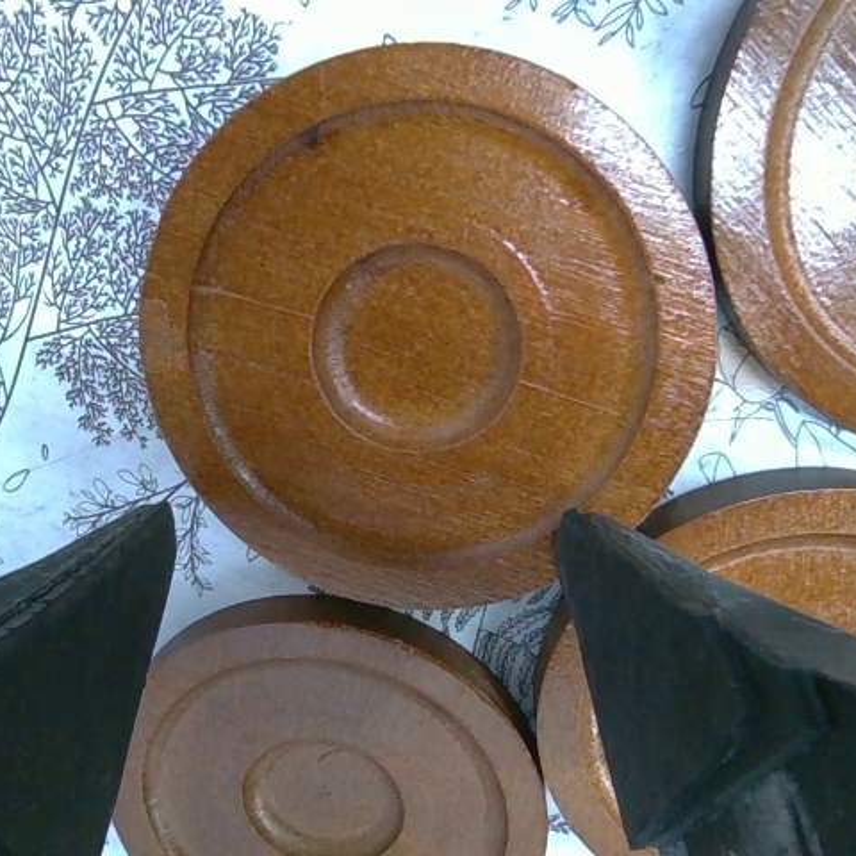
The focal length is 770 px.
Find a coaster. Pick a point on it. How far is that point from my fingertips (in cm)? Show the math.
Where the fingertips would meet: pixel (367, 533), depth ≈ 14.9 cm
Coaster: pixel (428, 302), depth ≈ 14.8 cm
Ahead = object depth - fingertip depth = 14.8 - 14.9 = -0.1 cm
Right of the fingertips ≈ 1.2 cm
Down from the fingertips ≈ -4.4 cm
Straight-line distance = √(ahead² + right² + down²) = √((-0.1)² + 1.2² + (-4.4)²) = 4.6 cm
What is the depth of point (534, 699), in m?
0.172
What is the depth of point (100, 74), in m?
0.147
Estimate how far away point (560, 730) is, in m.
0.167
